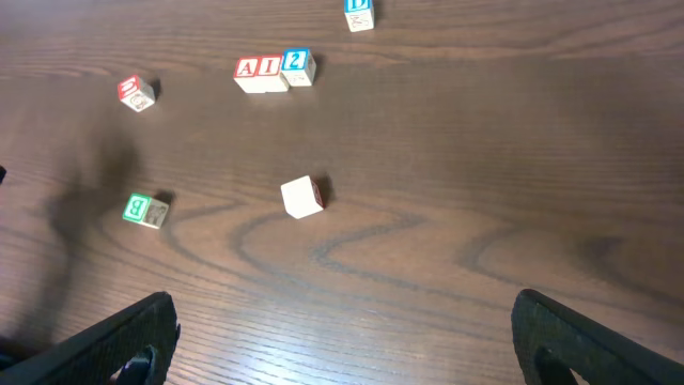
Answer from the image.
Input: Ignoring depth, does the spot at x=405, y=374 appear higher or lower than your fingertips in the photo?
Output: lower
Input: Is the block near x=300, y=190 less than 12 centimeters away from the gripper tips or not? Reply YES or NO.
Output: NO
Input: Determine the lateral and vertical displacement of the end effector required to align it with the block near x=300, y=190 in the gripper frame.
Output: 3.9 centimeters to the left, 7.0 centimeters down
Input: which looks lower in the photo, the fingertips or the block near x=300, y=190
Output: the fingertips
